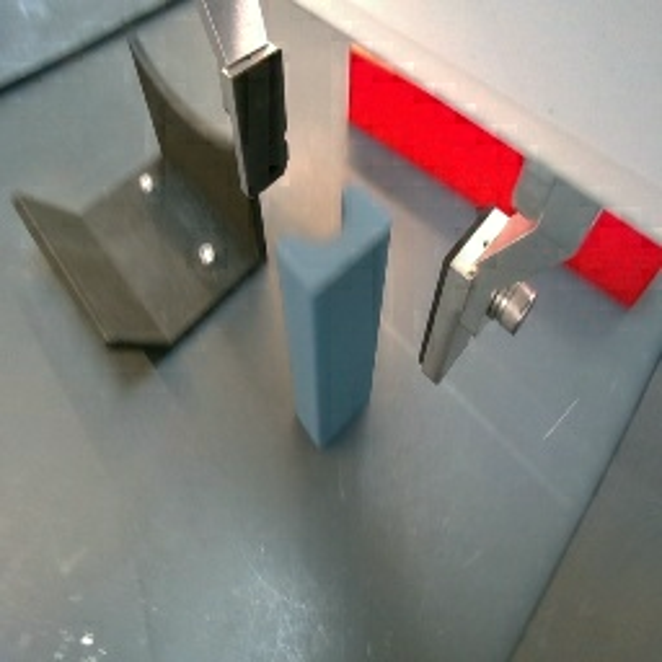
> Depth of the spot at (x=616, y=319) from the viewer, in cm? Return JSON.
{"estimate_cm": 24.8}
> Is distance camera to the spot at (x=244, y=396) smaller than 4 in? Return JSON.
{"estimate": false}
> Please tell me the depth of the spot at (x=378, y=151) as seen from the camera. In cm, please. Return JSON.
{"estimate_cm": 32.1}
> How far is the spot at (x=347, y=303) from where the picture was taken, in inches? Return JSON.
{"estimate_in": 6.0}
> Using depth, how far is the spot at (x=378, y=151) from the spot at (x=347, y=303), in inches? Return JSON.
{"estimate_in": 7.8}
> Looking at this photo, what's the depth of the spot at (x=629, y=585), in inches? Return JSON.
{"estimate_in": 6.3}
